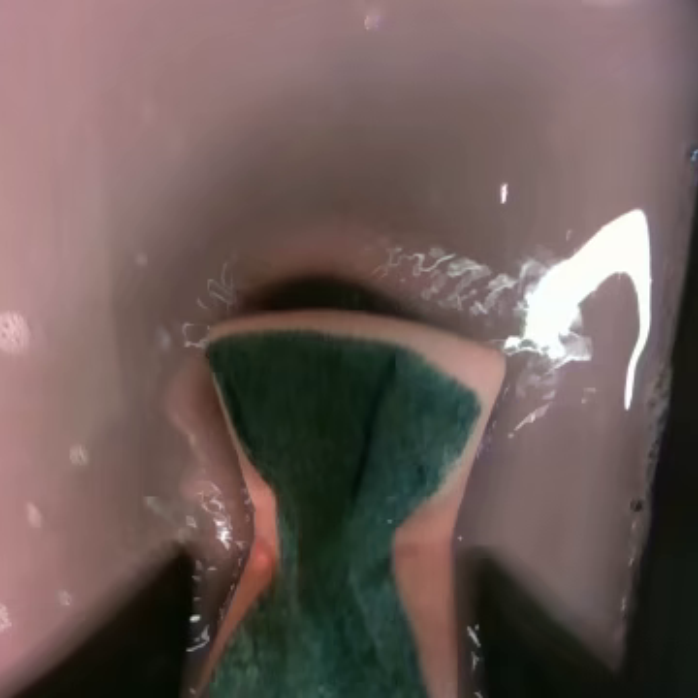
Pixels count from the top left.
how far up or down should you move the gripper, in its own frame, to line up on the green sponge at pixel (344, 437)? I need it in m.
Up: 0.021 m.

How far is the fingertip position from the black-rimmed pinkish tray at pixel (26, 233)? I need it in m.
0.100 m.

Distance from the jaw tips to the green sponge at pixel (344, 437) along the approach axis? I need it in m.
0.005 m.

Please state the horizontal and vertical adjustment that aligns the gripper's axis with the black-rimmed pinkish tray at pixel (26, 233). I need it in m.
Left: 0.068 m, up: 0.035 m.

